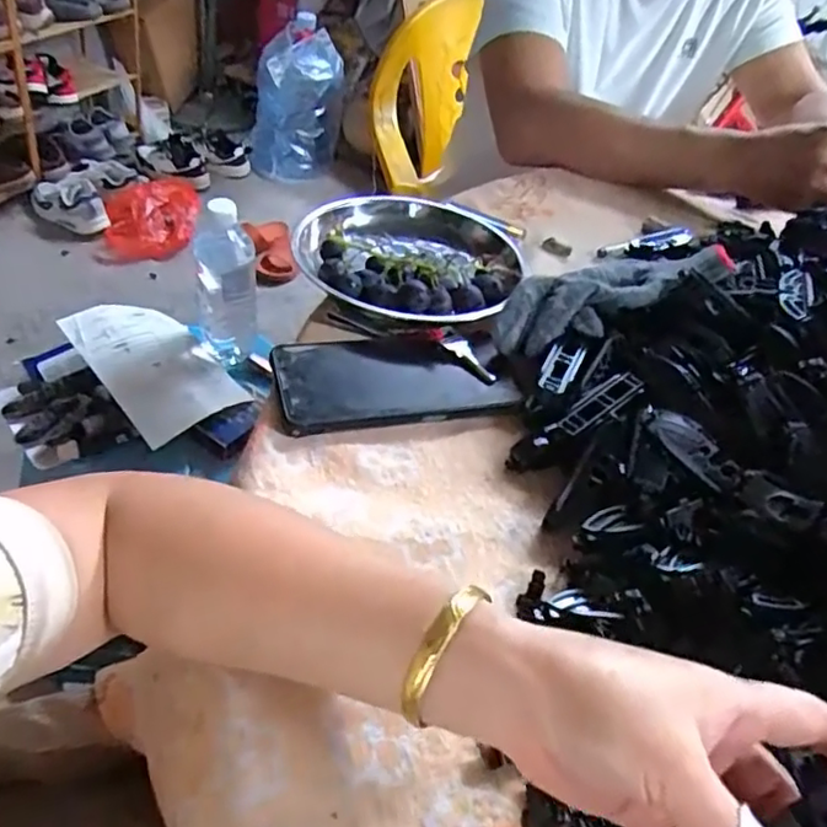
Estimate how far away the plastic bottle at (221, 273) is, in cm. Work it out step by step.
Edge pixels: (218, 197), (234, 365)
Real size parallel to the image plane ~ 19.4 cm
Size in pixels = sqrt((234 - 218)**2 + (365 - 197)**2) = 169 px
Focal length ~ 700 px
Distance from the camera = focal length * real size / size in pixels = 700 * 19.4 / 169 = 80.4 cm
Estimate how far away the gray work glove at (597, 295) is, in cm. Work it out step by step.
Edge pixels: (493, 337), (730, 264)
Real size parallel to the image plane ~ 17.5 cm
Size in pixels = sqrt((730 - 493)**2 + (337 - 264)**2) = 248 px
Distance from the camera = focal length * real size / size in pixels = 700 * 17.5 / 248 = 49.4 cm
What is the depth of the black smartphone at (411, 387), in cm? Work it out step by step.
Edge pixels: (277, 406), (510, 380)
Real size parallel to the image plane ~ 15.7 cm
Size in pixels = sqrt((510 - 277)**2 + (406 - 380)**2) = 234 px
Distance from the camera = focal length * real size / size in pixels = 700 * 15.7 / 234 = 47.0 cm
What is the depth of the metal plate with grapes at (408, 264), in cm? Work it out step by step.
Edge pixels: (295, 261), (523, 261)
Real size parallel to the image plane ~ 18.2 cm
Size in pixels = 523 - 295 = 228 px
Distance from the camera = focal length * real size / size in pixels = 700 * 18.2 / 228 = 55.9 cm
